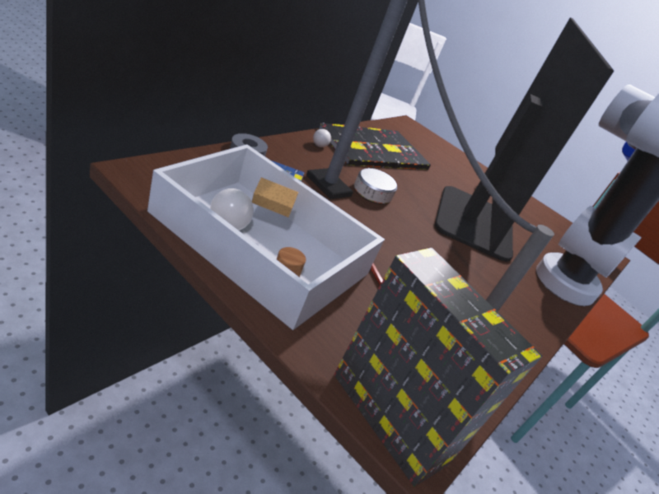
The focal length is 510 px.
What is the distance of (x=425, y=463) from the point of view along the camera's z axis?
55.0cm

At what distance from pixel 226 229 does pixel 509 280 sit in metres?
0.411

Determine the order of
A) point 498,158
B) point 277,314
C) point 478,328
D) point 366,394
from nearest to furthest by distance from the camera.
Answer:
point 478,328 < point 366,394 < point 277,314 < point 498,158

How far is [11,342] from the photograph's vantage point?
1.495 meters

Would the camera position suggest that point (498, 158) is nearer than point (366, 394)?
No

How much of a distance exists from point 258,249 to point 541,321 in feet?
1.747

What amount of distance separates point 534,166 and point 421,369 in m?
0.447

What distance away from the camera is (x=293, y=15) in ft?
3.660

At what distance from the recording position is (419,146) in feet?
4.462

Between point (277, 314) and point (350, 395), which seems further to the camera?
point (277, 314)

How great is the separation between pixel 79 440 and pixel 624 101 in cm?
150.0

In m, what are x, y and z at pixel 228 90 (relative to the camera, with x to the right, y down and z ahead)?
(-0.218, -0.340, 1.114)

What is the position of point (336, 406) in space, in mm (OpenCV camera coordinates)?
(8, 192, 620)

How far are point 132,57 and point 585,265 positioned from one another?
905 millimetres

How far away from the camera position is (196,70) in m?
1.021

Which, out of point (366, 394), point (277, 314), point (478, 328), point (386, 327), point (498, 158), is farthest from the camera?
point (498, 158)

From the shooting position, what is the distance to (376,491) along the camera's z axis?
1.501m

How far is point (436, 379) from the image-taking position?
0.520 meters

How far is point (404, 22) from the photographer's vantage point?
1.429 metres

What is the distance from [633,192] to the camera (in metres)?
0.822

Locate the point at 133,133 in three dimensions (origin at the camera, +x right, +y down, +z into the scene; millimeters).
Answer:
(-384, -221, 1005)

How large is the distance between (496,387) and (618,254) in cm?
58.3
